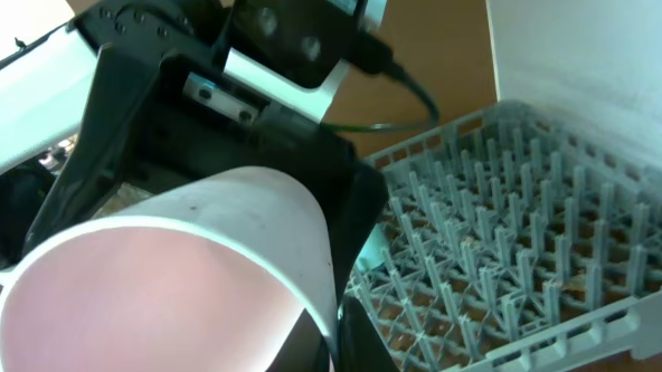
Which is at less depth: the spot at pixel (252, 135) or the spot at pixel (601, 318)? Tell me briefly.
I'd say the spot at pixel (252, 135).
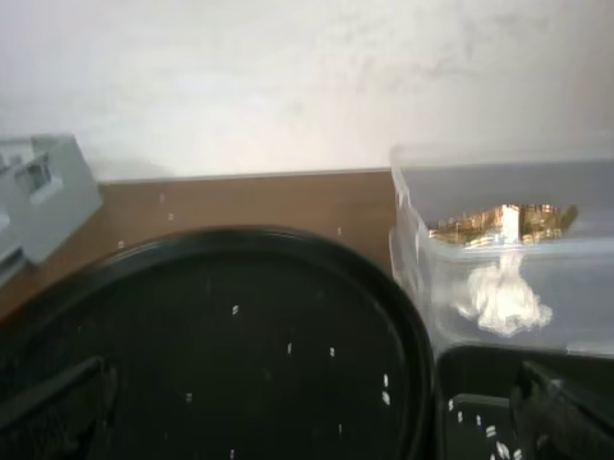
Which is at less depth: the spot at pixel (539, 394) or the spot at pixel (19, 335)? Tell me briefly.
I'd say the spot at pixel (539, 394).
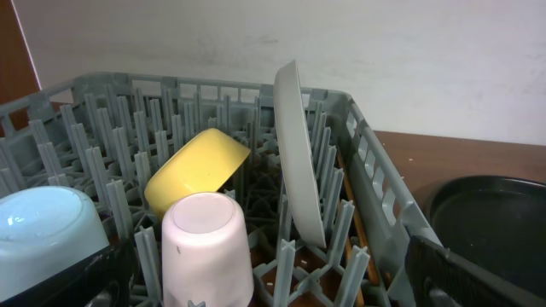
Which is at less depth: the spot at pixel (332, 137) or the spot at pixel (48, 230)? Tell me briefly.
I'd say the spot at pixel (48, 230).
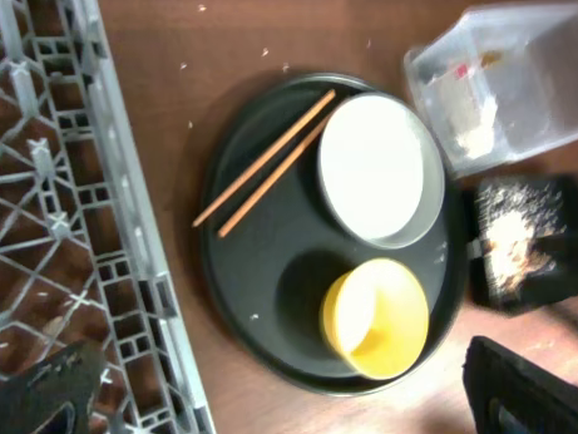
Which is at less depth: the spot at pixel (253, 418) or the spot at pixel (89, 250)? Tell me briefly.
I'd say the spot at pixel (89, 250).
